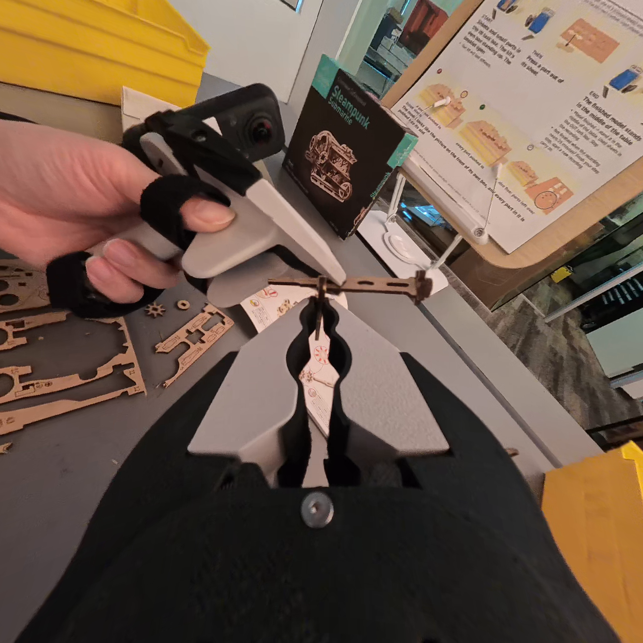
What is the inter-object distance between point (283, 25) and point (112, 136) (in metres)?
3.348

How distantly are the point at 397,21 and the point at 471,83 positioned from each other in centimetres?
356.7

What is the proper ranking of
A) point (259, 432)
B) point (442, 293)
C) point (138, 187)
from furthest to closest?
point (442, 293), point (138, 187), point (259, 432)

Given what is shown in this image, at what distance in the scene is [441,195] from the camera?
0.383 m

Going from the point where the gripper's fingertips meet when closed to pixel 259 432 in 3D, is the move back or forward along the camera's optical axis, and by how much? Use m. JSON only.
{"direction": "back", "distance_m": 0.085}

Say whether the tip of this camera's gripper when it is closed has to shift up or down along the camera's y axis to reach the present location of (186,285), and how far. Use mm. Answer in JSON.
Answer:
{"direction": "up", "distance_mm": 22}

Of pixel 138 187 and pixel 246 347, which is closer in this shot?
pixel 246 347

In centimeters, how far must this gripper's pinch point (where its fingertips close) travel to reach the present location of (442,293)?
45.7

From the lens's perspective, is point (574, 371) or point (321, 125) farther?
point (574, 371)

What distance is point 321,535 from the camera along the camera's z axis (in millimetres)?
47

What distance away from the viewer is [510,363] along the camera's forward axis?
50.4 cm

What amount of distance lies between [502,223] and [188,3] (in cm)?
308.6

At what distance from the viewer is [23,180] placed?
0.404 feet

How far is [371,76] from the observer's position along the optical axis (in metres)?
3.271

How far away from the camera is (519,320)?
112.16 inches

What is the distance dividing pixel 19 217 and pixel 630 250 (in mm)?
5992

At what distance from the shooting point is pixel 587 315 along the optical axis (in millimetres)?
4096

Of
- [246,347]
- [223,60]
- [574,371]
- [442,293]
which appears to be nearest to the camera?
[246,347]

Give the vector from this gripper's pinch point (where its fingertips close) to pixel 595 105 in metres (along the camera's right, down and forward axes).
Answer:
(0.323, -0.239, 0.163)

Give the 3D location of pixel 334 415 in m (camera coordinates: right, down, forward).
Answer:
(0.004, 0.026, 0.075)

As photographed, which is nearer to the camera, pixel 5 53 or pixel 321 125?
pixel 5 53

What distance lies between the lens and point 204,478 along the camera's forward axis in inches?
2.31

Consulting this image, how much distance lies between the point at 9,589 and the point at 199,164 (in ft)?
0.721

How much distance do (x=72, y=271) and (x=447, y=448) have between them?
19.1 cm

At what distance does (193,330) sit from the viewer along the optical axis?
9.28 inches

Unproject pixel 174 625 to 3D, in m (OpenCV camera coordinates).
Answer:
(-0.021, 0.043, 0.038)

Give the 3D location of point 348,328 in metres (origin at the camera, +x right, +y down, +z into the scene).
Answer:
(0.011, 0.003, 0.107)
